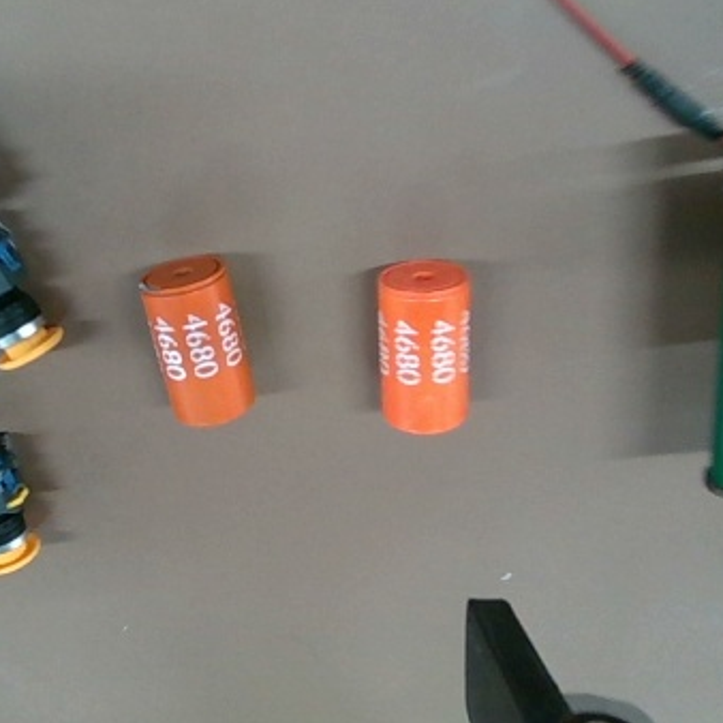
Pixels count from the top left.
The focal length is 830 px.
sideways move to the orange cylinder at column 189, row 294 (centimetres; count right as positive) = -3
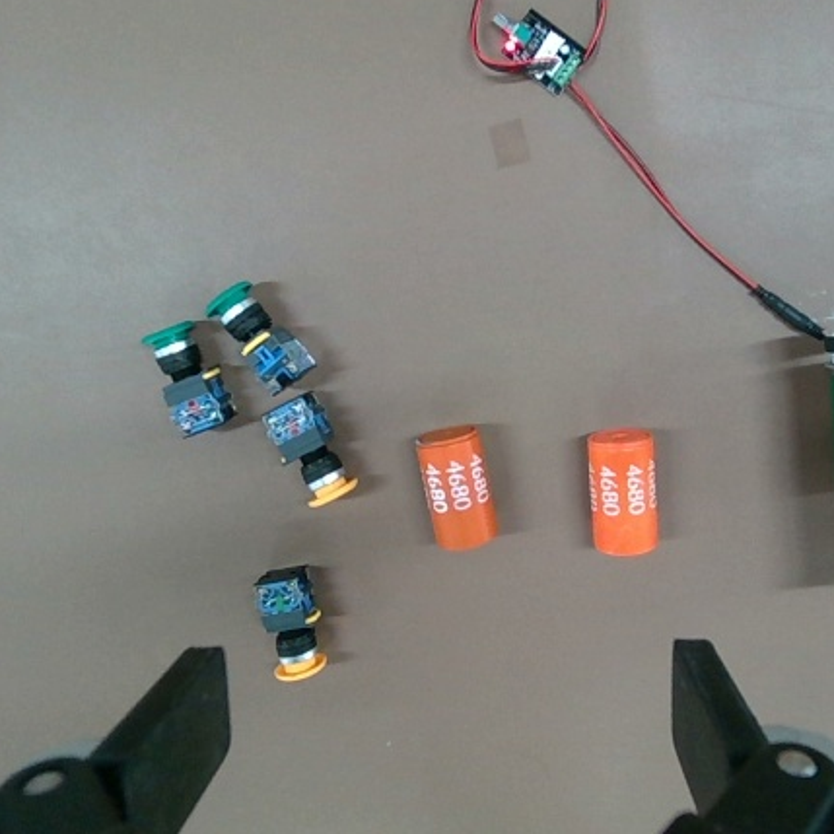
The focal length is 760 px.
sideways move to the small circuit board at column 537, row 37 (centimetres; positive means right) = 3
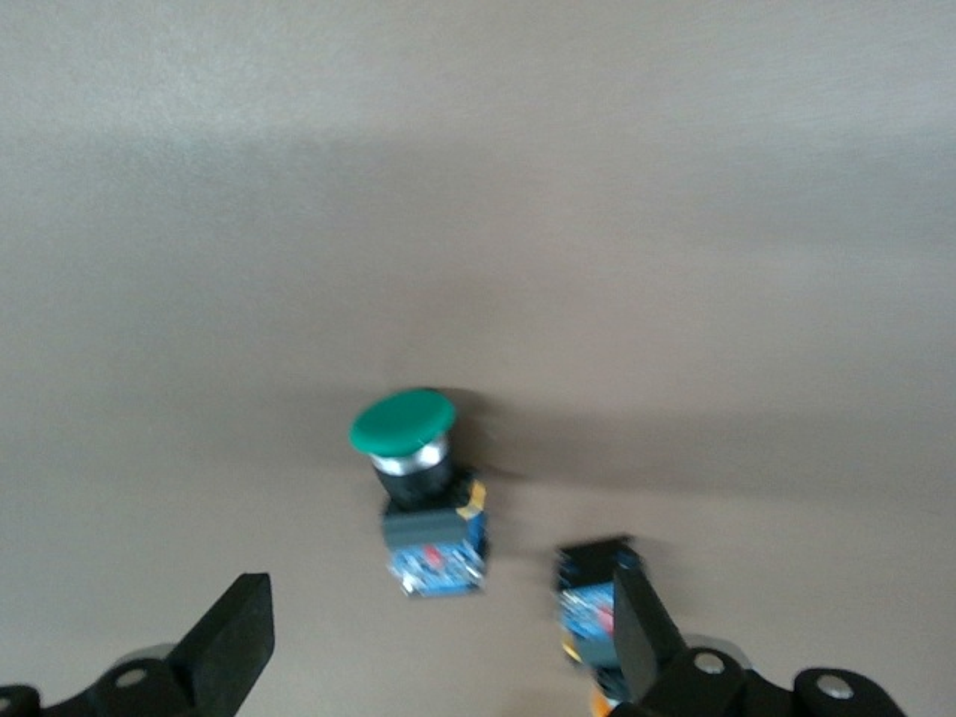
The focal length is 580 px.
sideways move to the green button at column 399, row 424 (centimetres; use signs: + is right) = -2
